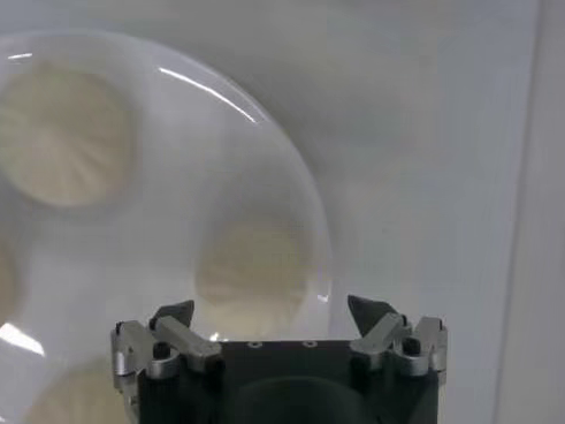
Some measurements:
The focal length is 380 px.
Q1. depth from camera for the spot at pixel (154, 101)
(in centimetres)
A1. approx. 24.8 centimetres

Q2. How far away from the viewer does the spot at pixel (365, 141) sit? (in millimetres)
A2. approx. 322 millimetres

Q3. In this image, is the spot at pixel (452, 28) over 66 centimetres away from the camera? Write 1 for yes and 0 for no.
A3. 0

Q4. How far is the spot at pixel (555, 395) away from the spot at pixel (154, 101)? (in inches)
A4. approx. 18.3 inches

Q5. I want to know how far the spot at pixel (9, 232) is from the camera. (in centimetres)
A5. approx. 22.4 centimetres

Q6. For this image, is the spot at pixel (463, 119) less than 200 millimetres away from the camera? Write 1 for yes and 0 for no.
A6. 0

